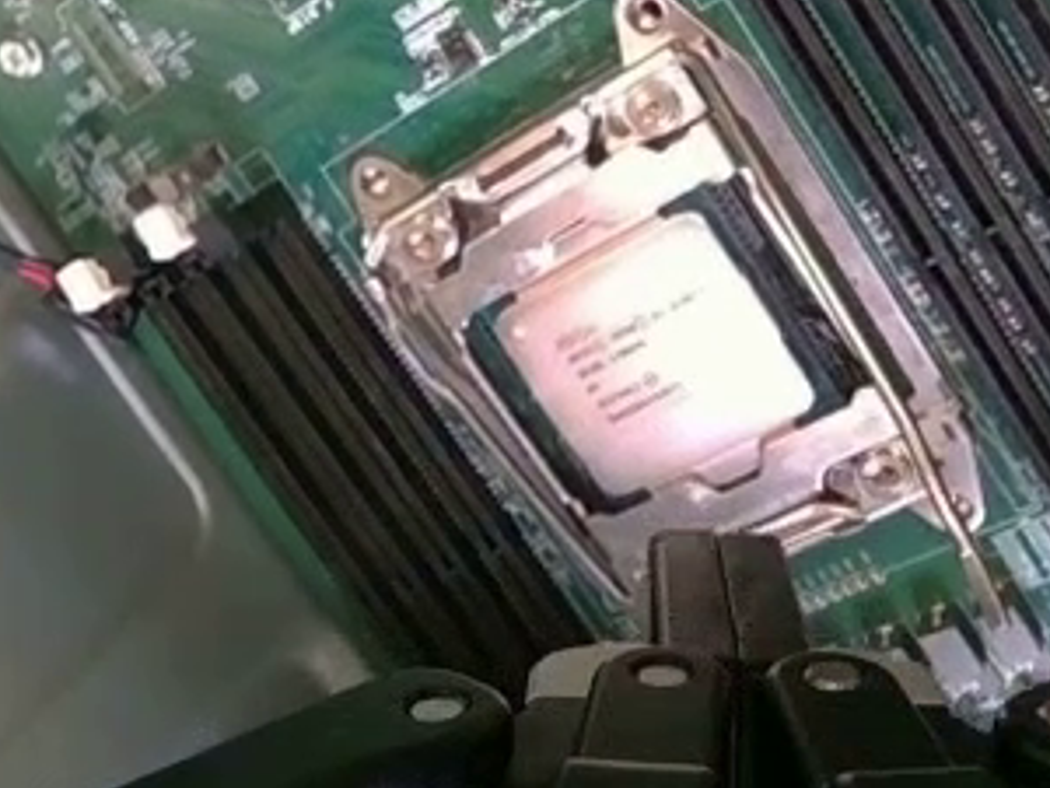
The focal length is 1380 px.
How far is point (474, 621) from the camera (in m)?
0.258
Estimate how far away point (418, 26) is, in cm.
22.5
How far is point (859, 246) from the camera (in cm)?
21.5
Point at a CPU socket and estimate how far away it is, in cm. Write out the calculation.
Location: (638, 299)
Edge pixels: (529, 126), (792, 548)
Span in pixels = sqrt((792 - 529)**2 + (548 - 126)**2) = 497 px
True span ~ 8.4 cm
Depth = focal length * true span / span in pixels = 1380 * 8.4 / 497 = 23.3 cm
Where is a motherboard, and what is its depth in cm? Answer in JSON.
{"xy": [999, 61], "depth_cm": 19.7}
